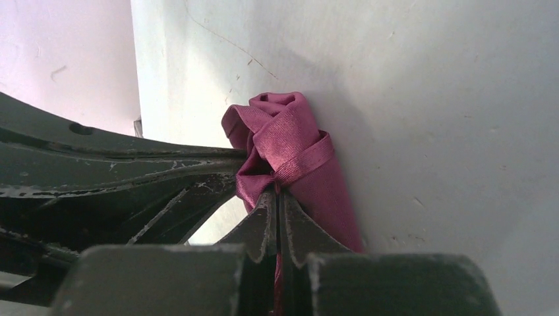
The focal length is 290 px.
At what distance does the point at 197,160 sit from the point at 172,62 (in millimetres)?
214

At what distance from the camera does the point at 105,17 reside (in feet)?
1.573

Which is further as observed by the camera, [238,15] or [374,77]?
[238,15]

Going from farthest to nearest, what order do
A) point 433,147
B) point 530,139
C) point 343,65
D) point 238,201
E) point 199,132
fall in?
point 199,132 → point 238,201 → point 343,65 → point 433,147 → point 530,139

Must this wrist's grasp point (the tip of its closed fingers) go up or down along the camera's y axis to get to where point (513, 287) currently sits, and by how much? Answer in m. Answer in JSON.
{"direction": "down", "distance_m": 0.018}

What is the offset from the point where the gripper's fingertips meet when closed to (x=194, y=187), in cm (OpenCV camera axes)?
(-4.0, -0.3, -1.5)

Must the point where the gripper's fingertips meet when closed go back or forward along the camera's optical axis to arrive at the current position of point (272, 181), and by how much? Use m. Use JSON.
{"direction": "back", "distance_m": 0.021}

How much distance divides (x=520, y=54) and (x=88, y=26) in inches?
23.47

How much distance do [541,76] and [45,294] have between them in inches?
7.04

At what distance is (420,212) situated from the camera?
9.6cm

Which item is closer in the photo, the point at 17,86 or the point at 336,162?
the point at 336,162

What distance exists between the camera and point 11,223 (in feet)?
0.309

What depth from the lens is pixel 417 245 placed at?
0.324ft

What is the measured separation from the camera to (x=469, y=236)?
3.29 inches

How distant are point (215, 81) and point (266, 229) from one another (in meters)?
0.159

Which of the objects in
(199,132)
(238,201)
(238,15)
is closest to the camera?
(238,15)

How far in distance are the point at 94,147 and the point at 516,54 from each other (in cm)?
14.3

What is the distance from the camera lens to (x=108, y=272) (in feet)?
0.101

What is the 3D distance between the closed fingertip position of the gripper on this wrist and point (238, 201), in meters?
0.087

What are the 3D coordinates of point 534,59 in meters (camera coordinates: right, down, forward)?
(0.058, -0.023, 0.064)

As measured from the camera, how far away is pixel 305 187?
118 millimetres

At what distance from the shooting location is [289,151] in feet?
0.395

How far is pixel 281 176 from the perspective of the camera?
0.402 feet

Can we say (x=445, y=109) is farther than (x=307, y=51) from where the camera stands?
No

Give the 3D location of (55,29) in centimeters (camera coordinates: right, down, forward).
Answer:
(-36.9, -21.0, 45.7)

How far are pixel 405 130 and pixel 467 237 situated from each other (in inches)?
1.48

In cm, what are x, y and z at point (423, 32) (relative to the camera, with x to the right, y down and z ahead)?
(4.2, -3.7, 8.3)
